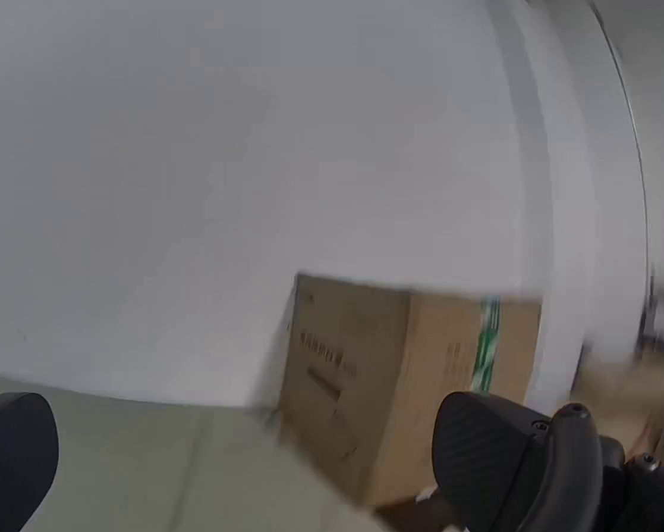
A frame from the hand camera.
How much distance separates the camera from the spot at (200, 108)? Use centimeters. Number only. 99.9
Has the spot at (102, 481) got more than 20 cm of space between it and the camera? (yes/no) yes
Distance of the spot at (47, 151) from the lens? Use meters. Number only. 0.757
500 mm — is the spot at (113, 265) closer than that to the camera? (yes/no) no
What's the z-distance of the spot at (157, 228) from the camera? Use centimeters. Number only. 95.8
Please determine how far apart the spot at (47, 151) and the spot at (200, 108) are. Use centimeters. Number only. 54.9
